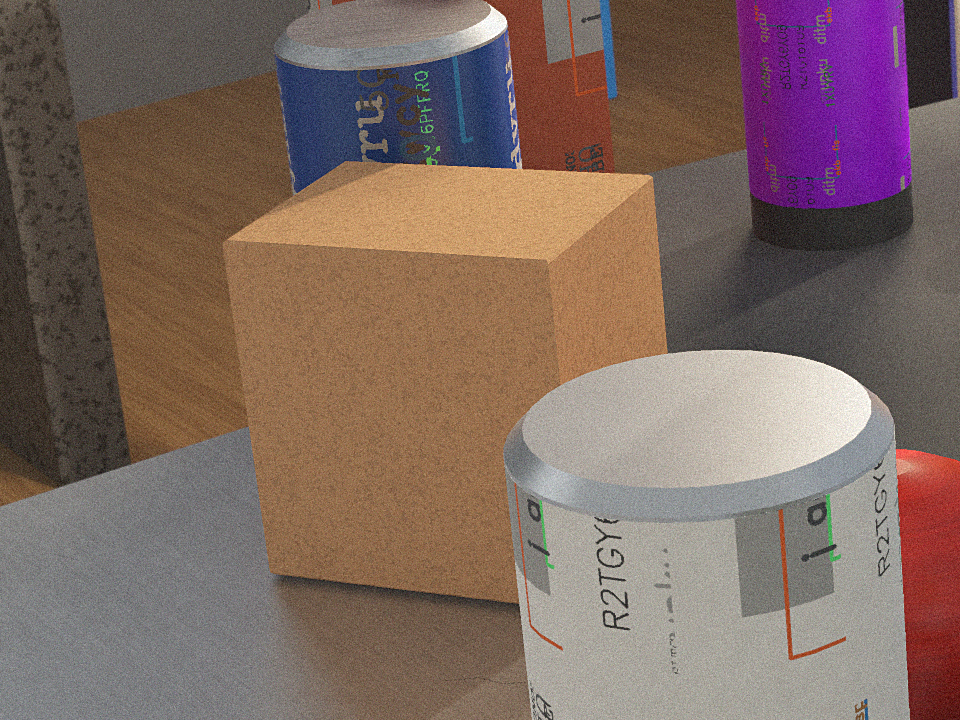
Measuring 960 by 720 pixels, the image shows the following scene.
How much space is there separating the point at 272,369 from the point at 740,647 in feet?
0.771

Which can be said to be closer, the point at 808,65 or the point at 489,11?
the point at 489,11

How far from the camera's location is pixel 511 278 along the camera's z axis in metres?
0.665

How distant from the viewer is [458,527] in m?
0.700

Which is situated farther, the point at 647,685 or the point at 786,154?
the point at 786,154

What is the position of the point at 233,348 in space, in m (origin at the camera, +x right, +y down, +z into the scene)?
(-0.295, -0.014, 3.312)

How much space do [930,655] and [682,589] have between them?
0.109 metres

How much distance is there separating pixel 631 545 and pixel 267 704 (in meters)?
0.195

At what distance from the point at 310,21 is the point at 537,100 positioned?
0.373 feet

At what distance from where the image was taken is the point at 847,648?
50.9cm

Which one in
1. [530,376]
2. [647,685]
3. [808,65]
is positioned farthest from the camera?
[808,65]

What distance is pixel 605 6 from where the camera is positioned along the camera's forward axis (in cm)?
407.8

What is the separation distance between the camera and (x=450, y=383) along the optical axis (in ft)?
2.245

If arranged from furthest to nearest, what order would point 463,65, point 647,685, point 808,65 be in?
1. point 808,65
2. point 463,65
3. point 647,685

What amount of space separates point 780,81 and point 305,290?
0.267 m

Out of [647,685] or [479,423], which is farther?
[479,423]

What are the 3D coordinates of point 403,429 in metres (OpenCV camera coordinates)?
(-0.019, 0.017, 0.696)

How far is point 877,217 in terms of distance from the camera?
92.1 cm

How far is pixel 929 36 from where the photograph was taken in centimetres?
319.3

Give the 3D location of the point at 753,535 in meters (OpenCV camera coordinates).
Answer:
(0.049, 0.031, 0.492)

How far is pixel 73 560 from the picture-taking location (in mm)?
756

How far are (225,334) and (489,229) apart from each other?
8.835 feet

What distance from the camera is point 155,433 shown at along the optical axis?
308.6 cm
